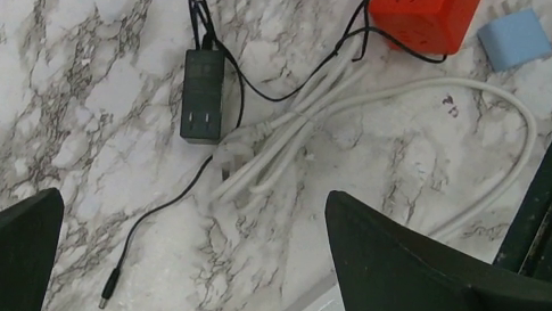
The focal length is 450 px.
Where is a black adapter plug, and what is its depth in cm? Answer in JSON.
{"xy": [200, 128], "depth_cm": 35.7}
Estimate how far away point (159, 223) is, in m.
0.392
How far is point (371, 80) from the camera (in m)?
0.400
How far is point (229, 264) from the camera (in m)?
0.385
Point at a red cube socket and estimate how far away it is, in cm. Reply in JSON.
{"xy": [426, 0], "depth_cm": 33.0}
